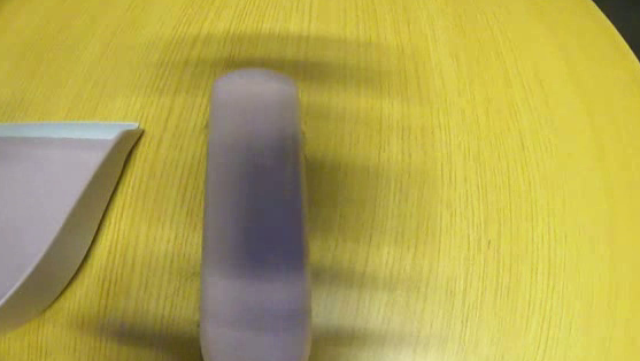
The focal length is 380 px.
<question>Tell me how far into the scene the desktop seen at column 487, row 244 sits, measured from the camera. Measure in m.</question>
<answer>about 0.166 metres</answer>
<question>What's the depth of pixel column 482, row 174 in this frame? Measure in m.</question>
<answer>about 0.180 metres</answer>
<question>How far off is pixel column 461, row 176 from whoever took this picture? Measure in m.</question>
<answer>about 0.178 metres</answer>
